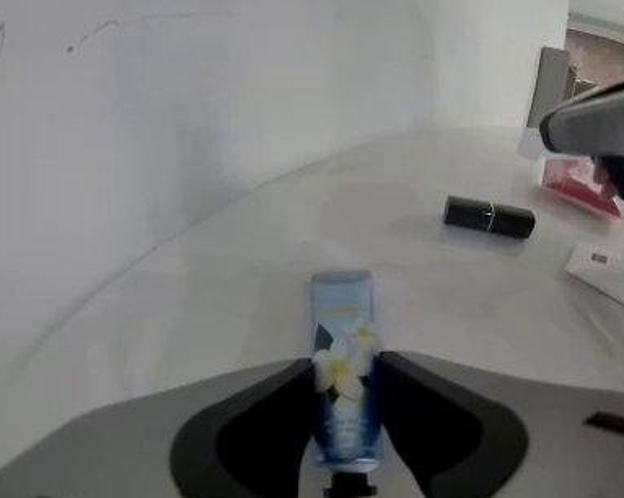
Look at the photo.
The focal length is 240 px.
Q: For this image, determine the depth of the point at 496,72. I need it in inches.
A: roughly 18.0 in
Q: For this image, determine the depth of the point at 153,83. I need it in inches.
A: roughly 6.2 in
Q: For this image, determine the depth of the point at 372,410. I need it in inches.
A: roughly 3.6 in
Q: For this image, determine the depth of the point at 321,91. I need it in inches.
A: roughly 9.9 in
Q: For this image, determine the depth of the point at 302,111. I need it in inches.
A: roughly 9.8 in
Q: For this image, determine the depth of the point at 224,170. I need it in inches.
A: roughly 9.0 in
